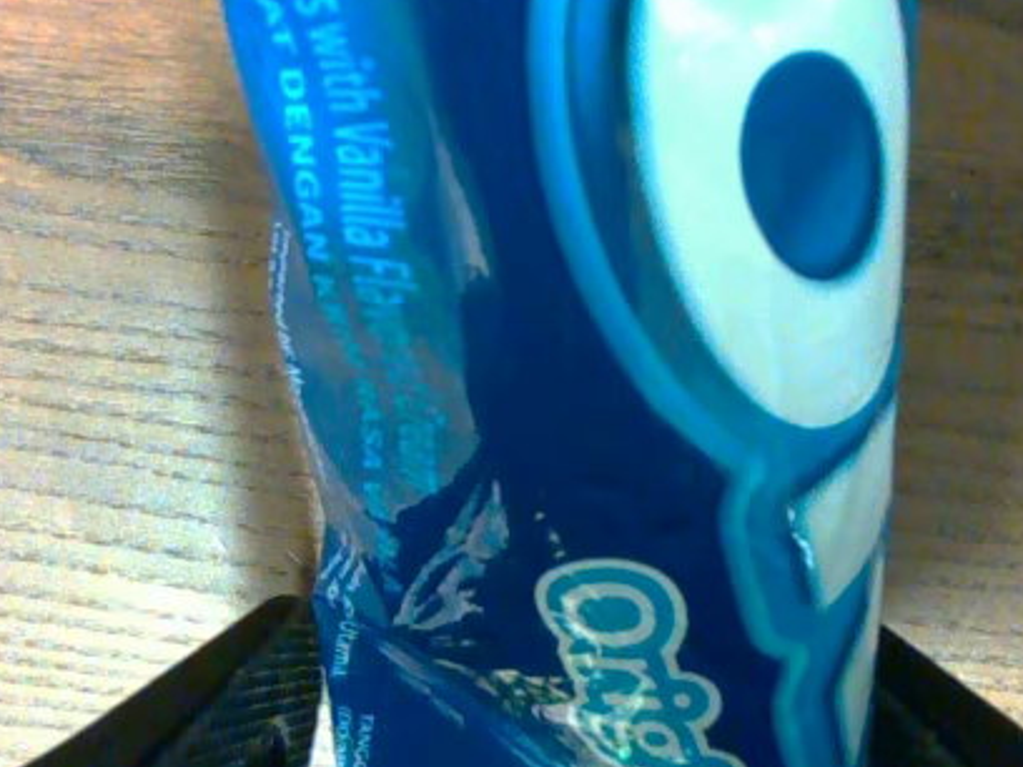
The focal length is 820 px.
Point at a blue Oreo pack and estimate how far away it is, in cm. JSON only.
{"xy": [580, 88], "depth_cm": 3.8}
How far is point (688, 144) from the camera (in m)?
0.040
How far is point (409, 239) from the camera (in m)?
0.043
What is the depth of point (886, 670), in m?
0.073
